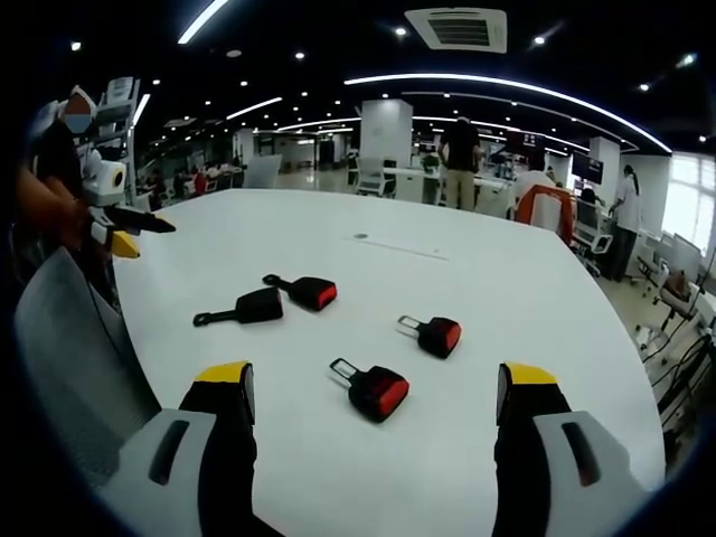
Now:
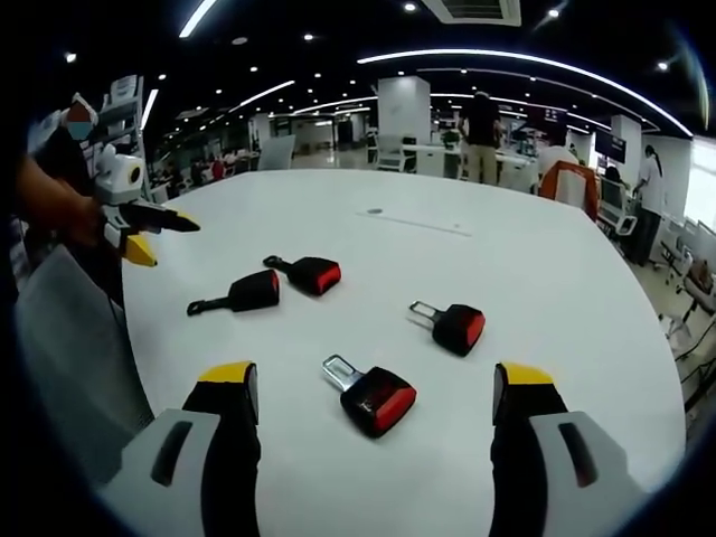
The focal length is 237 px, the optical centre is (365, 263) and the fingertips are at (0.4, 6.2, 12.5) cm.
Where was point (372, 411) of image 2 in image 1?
[377, 398]
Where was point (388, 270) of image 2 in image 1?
[377, 289]
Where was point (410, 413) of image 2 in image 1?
[405, 402]
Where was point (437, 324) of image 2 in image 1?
[422, 334]
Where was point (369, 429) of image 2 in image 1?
[374, 414]
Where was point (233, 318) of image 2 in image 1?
[240, 329]
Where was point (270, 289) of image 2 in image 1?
[275, 304]
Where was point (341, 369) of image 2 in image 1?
[346, 370]
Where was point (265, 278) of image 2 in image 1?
[270, 294]
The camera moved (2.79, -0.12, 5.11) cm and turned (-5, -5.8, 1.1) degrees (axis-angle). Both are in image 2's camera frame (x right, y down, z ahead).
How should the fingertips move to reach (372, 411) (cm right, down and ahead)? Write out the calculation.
Match in image 1: (377, 398)
Lens distortion: large, but it mostly cancels out here
With the camera's turn undone = (377, 398) rotated by (5, 5.8, -1.1) degrees = (403, 373)
Parallax in y = 373 - 411 = -38 px
Pixels from centre = 373 - 263 = 110 px
Depth = (focal length * move down - pixels from centre * move ahead) / parallax = (237 * (-0.12) - 110 * 5.11) / (-38) = (-28.44 - 562.1) / (-38) = -590.54 / (-38) = 15.5 cm
Right of the camera: about 0.6 cm
Down from the camera: about 11.3 cm
From the fingertips = (right, down, depth) - fingertips = (0.6, 11.3, 15.5) - (0.4, 6.2, 12.5) = (0.2, 5.1, 3.0) cm
If I closed now, would that point be between the fingertips? no
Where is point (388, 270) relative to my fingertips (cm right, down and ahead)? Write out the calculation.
Match in image 1: (377, 289)
Lens distortion: small
With the camera's turn undone = (377, 289) rotated by (5, 5.8, -1.1) degrees = (401, 268)
Parallax in x = 401 - 388 = 13 px
Pixels from centre = 401 - 365 = 36 px
Depth = (focal length * move right - pixels from centre * move ahead) / parallax = (237 * 2.79 - 36 * 5.11) / 13 = (661.23 - 183.96) / 13 = 477.27 / 13 = 36.7 cm
Right of the camera = (x - centre x) * depth / focal length = (388 - 365) * 36.7 / 237 = 3.6 cm
Down from the camera = (y - centre y) * depth / focal length = (270 - 263) * 36.7 / 237 = 1.1 cm
From the fingertips = (right, down, depth) - fingertips = (3.6, 1.1, 36.7) - (0.4, 6.2, 12.5) = (3.2, -5.1, 24.2) cm
If I closed now, would that point be between the fingertips? no
